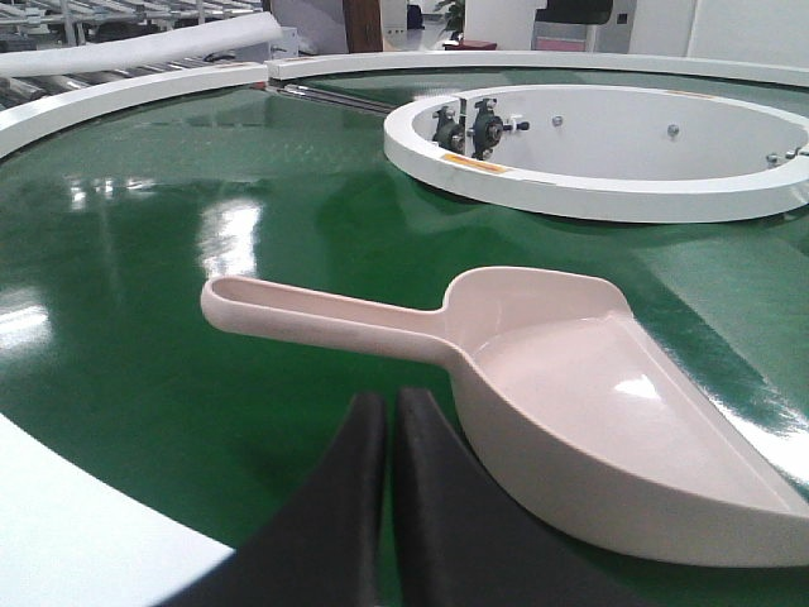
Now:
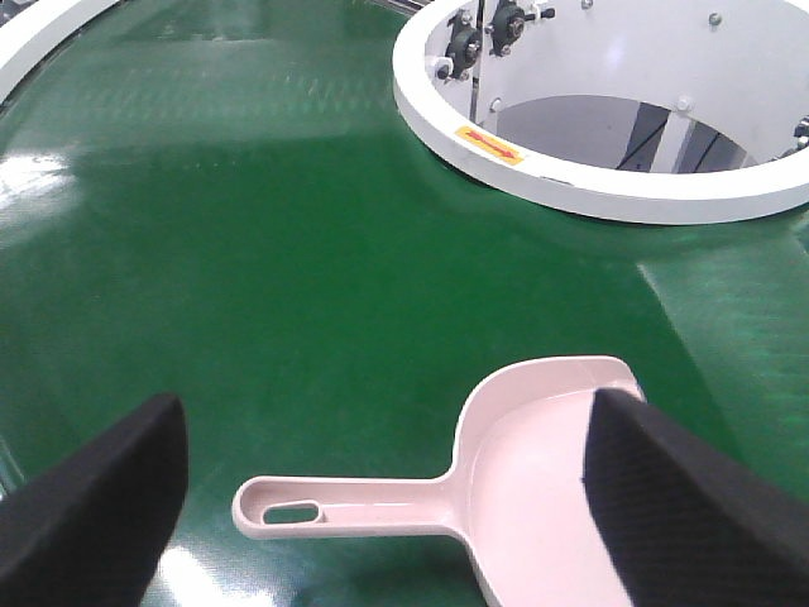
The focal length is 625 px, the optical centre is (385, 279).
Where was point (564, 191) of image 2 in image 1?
[546, 192]
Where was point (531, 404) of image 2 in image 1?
[526, 326]
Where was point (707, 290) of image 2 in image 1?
[696, 261]
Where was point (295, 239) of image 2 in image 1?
[284, 229]
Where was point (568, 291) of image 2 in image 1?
[557, 261]
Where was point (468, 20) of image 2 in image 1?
[451, 115]
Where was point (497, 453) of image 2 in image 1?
[491, 361]
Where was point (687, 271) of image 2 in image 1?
[674, 251]
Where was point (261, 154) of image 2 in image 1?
[256, 183]
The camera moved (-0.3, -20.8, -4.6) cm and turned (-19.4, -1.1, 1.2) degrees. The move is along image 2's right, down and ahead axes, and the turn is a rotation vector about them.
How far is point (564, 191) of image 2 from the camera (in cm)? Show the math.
Match in image 1: (546, 192)
Lens distortion: small
Corrected for the turn = (546, 192) rotated by (19.4, 1.1, -1.2) degrees = (574, -49)
Parallax in y = -49 − 191 = -240 px
Pixels from centre = -49 − 279 = -328 px
Depth = (focal length × move down − pixels from centre × move ahead) ÷ parallax = (625 × (-20.8) − (-328) × (-4.6)) ÷ (-240) = (-13000 − 1508.8) ÷ (-240) = -14508.8 ÷ (-240) = 60.5 cm
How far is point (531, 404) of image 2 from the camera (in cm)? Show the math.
Match in image 1: (526, 326)
Lens distortion: small
Corrected for the turn = (526, 326) rotated by (19.4, 1.1, -1.2) degrees = (542, 107)
Parallax in y = 107 − 404 = -297 px
Pixels from centre = 107 − 279 = -172 px
Depth = (focal length × move down − pixels from centre × move ahead) ÷ parallax = (625 × (-20.8) − (-172) × (-4.6)) ÷ (-297) = (-13000 − 791.2) ÷ (-297) = -13791.2 ÷ (-297) = 46.4 cm
